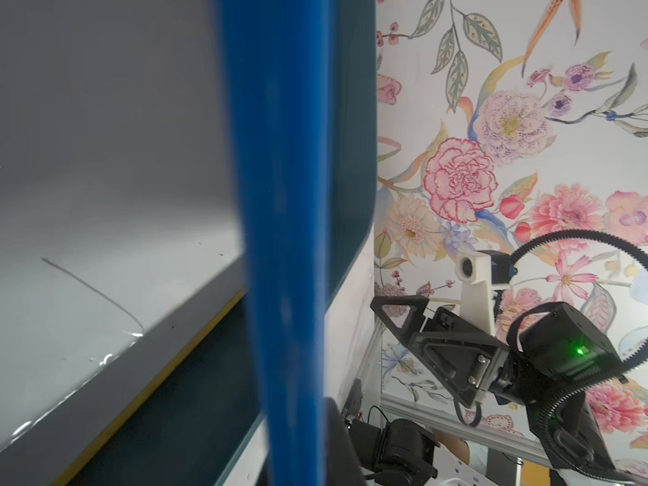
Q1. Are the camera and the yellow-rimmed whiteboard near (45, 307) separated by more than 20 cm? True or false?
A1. false

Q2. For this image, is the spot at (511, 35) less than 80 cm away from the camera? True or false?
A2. true

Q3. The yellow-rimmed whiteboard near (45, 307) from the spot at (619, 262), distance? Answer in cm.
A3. around 77.9 cm

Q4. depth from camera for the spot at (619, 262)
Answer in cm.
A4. around 56.5 cm

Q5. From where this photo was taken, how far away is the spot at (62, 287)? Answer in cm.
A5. around 11.6 cm

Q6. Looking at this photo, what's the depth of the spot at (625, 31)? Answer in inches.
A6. around 18.0 in

